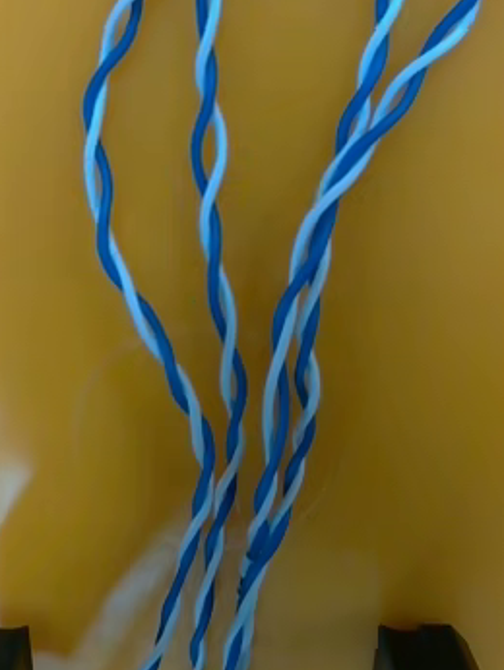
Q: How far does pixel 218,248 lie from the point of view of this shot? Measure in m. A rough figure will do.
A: 0.08 m
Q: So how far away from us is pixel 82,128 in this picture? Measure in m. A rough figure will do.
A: 0.08 m
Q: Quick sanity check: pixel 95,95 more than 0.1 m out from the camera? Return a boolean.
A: false
